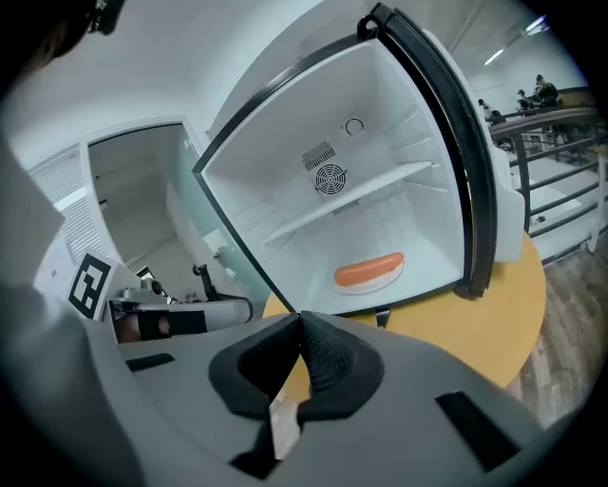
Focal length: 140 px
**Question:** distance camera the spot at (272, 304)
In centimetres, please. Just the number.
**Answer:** 54.7

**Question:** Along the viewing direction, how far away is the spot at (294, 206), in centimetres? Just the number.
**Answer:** 42.7

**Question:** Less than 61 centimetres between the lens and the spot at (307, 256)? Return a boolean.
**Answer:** True

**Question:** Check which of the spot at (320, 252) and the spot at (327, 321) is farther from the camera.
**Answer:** spot at (320, 252)

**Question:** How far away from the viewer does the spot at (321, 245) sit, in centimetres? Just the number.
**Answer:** 46.6

